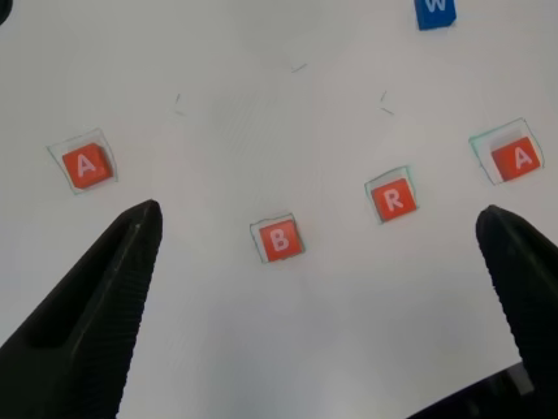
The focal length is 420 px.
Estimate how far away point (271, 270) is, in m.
0.37
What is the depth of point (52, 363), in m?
0.07
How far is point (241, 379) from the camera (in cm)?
36.7
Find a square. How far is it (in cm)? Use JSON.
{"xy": [506, 148], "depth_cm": 37.0}
